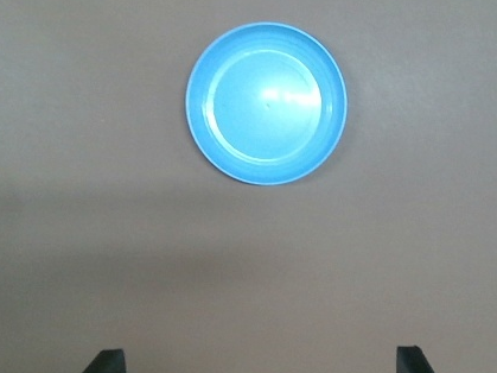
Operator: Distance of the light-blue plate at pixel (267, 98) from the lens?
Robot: 57.6 cm.
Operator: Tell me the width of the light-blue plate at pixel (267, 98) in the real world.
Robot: 19.7 cm.
